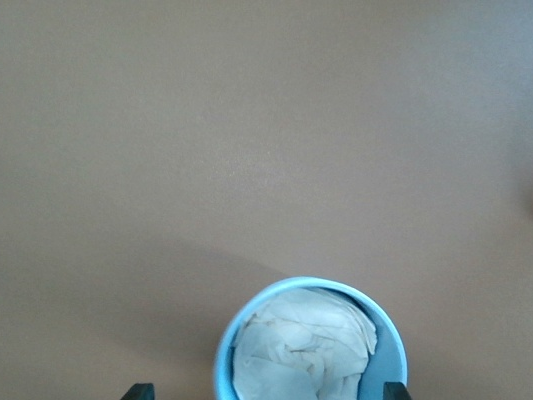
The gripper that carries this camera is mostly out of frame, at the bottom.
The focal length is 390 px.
**Is the white paper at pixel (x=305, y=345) rightward of where the gripper currently is?
[A] Yes [B] No**
[A]

**How far does the TCP still need to travel forward to reach the level of the white paper?
[A] 3 cm [B] 2 cm [C] 5 cm [D] 10 cm**
[A]

